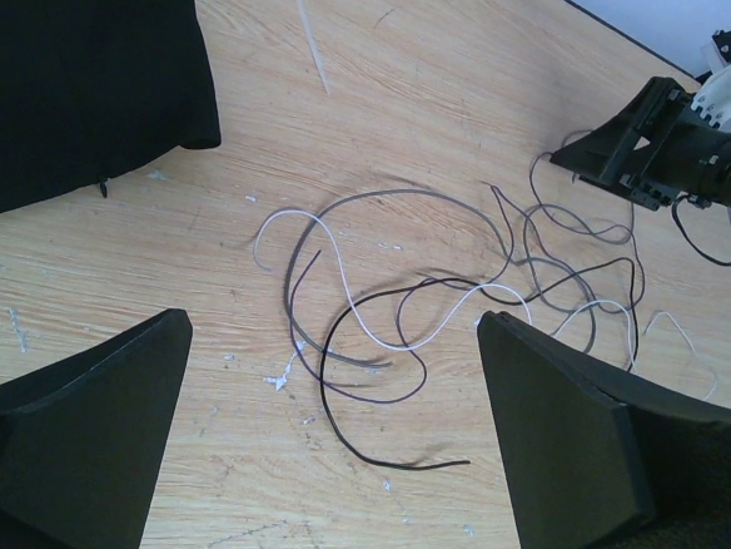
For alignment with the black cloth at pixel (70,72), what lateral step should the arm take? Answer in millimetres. left: 140
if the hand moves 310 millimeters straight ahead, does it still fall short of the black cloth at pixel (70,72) No.
